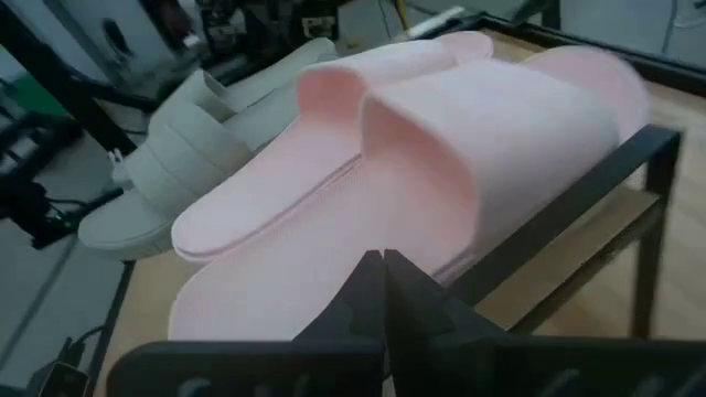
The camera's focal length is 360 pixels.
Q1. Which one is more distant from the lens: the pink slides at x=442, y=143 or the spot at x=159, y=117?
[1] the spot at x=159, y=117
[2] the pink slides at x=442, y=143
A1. [1]

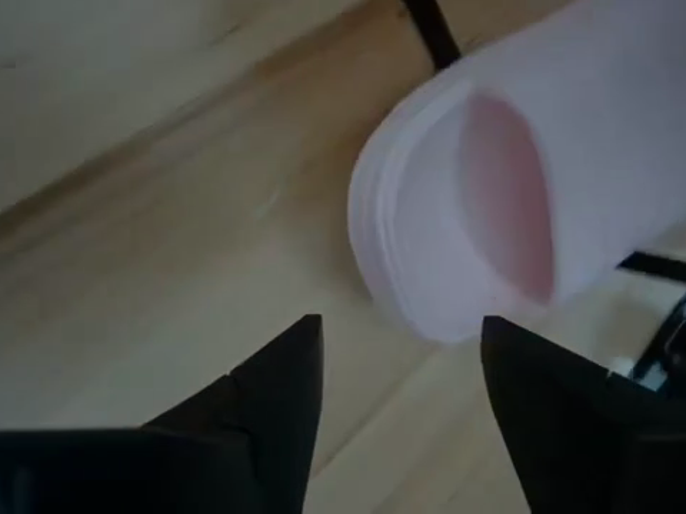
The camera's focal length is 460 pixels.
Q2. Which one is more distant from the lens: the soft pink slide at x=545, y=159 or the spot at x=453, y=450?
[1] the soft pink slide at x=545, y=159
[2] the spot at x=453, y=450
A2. [2]

